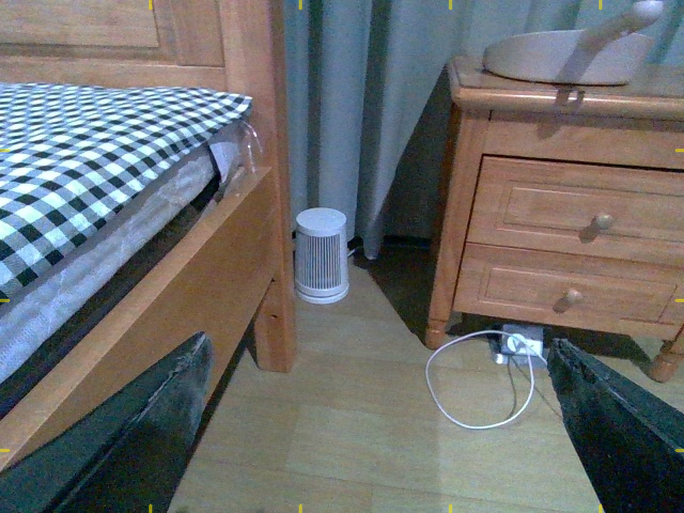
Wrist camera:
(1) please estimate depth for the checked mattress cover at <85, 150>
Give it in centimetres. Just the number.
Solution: 30.2
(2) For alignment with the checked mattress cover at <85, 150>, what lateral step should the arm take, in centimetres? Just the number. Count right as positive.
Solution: -19.2
